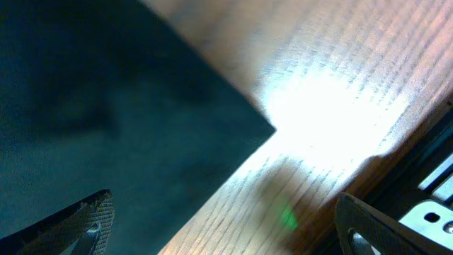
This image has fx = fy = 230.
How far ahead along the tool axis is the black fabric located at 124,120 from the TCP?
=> Still 4.7 cm.
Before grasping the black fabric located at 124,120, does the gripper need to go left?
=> yep
